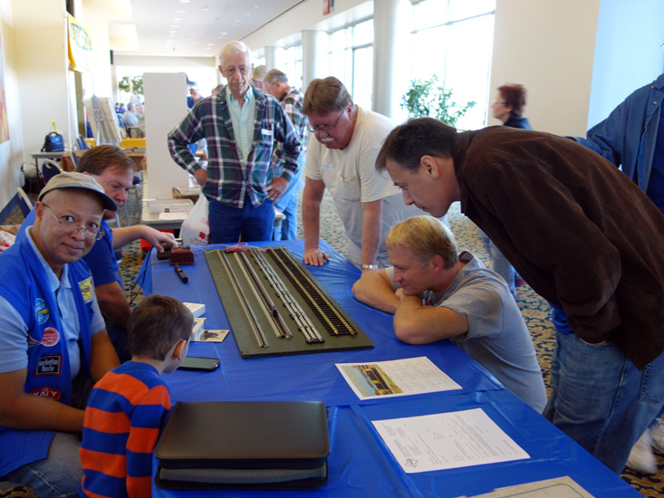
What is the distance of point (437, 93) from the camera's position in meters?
8.22

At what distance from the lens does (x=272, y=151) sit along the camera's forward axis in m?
3.24

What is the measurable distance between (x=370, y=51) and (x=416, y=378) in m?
11.5

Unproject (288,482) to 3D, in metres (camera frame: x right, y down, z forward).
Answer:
(-0.08, 0.43, 0.98)

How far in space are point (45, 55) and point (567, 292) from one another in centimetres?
914

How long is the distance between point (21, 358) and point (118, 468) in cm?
37

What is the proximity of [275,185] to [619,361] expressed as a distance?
2215 mm

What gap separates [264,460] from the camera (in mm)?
967

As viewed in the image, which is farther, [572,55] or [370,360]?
[572,55]

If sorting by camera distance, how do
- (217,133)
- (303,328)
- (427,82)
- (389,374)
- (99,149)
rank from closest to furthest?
(389,374), (303,328), (99,149), (217,133), (427,82)

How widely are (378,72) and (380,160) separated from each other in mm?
8794

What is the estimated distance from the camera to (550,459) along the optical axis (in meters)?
1.09

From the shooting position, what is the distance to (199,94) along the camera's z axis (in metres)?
7.36

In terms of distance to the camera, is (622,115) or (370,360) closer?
(370,360)

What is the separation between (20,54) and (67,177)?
827cm

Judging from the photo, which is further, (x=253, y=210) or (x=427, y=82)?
(x=427, y=82)

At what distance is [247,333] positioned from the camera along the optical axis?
165 centimetres

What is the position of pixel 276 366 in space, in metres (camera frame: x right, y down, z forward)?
(-0.15, 0.32, 1.46)

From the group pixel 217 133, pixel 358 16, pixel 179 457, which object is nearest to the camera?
pixel 179 457

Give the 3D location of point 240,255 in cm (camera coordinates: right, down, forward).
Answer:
(-44, 3, 254)

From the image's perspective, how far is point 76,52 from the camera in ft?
31.7

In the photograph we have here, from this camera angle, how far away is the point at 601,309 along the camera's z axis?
1.19m

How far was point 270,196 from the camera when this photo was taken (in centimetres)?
318
